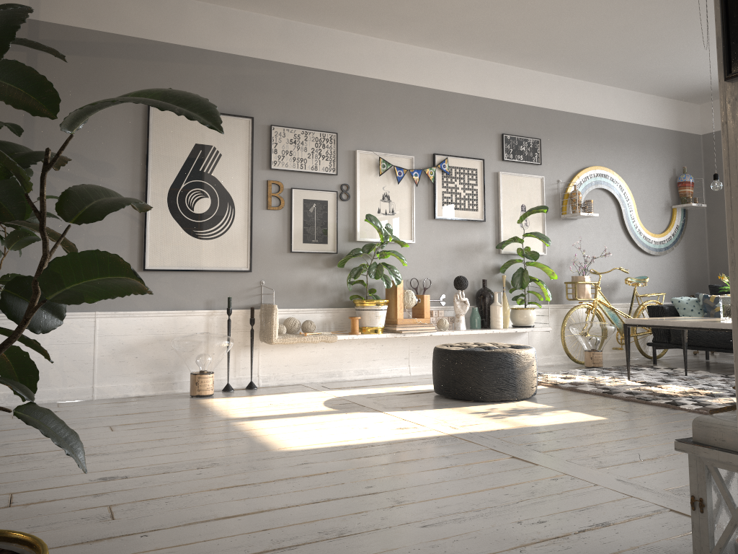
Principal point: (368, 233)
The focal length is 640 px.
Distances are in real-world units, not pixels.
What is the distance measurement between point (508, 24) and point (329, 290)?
2.73m

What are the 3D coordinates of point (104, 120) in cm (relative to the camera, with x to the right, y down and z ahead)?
(-191, -81, 460)

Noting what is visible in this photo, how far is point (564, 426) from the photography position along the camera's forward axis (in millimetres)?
3438

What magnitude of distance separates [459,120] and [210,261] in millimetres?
2737

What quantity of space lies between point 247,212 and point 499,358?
2222 mm

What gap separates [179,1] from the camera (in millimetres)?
4924

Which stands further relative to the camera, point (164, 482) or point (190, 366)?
point (190, 366)

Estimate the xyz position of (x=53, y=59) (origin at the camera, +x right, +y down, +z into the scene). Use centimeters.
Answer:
(-221, -122, 447)

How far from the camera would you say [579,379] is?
17.0 ft

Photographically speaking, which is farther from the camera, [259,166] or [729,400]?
[259,166]

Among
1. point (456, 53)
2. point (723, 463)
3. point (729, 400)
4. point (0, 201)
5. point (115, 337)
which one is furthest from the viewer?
point (456, 53)

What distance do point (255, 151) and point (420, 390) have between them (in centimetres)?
227

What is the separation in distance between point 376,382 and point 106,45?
327cm

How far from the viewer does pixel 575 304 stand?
6.55 m

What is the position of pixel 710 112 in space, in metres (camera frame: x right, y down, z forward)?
(4.12, -1.46, 7.69)

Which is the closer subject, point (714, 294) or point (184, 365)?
point (184, 365)

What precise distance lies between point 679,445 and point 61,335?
3947mm

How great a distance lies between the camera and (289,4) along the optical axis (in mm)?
5058

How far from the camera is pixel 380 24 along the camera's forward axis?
17.9ft

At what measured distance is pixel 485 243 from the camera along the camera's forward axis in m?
6.11

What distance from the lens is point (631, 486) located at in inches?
93.4

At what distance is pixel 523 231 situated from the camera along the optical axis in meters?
6.32

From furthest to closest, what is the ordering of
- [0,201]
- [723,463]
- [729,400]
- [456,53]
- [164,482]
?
[456,53]
[729,400]
[164,482]
[723,463]
[0,201]
